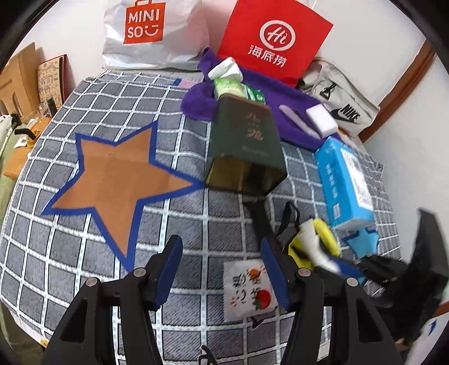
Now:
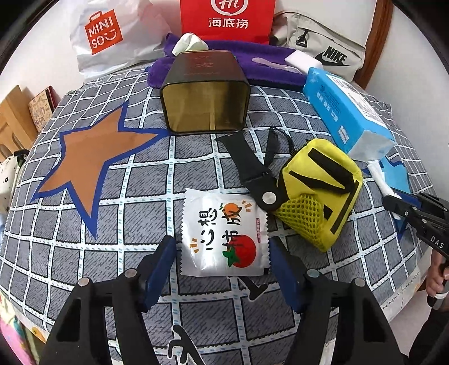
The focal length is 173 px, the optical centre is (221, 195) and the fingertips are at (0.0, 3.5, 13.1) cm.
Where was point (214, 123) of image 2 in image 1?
[242, 184]
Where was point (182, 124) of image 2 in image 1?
[215, 179]
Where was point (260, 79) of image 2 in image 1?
[285, 138]
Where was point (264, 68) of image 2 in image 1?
[291, 129]
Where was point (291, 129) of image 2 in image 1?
[298, 199]
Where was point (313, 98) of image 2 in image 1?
[321, 165]
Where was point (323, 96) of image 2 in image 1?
[331, 170]
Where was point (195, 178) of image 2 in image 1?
[225, 239]
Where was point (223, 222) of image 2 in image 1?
[250, 283]
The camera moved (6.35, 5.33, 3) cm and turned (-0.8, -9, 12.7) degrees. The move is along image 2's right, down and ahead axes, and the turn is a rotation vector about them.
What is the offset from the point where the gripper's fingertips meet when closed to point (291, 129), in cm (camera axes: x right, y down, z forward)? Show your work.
Same point in image 1: (298, 199)
Lens distortion: too large to triangulate
Depth by eye: about 18.5 cm
Right of the camera: about 8.4 cm
Down from the camera: about -7.8 cm
From the fingertips = (right, down, depth) - fingertips = (8.4, -7.8, 18.5) - (0.0, 3.5, 13.1) = (8.4, -11.3, 5.4) cm
Would the fingertips close on that exact spot? no
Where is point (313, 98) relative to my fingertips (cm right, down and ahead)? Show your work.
Same point in image 1: (321, 165)
Lens distortion: too large to triangulate
Depth by eye: about 21.5 cm
Right of the camera: about 14.5 cm
Down from the camera: about -15.5 cm
From the fingertips = (right, down, depth) - fingertips = (14.5, -15.5, 21.5) - (0.0, 3.5, 13.1) = (14.5, -19.0, 8.4) cm
Would the fingertips close on that exact spot? no
